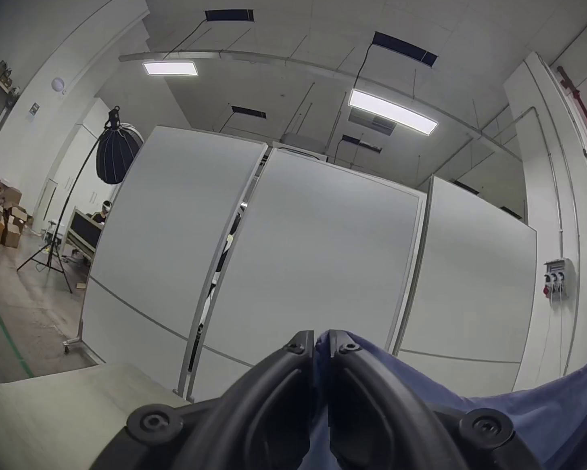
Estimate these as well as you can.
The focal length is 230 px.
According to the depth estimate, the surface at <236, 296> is 1163 mm from the camera.
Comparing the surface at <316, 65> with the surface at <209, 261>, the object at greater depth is the surface at <316, 65>.
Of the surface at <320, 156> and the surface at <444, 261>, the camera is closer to the surface at <444, 261>.
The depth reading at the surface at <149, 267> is 1200 mm.
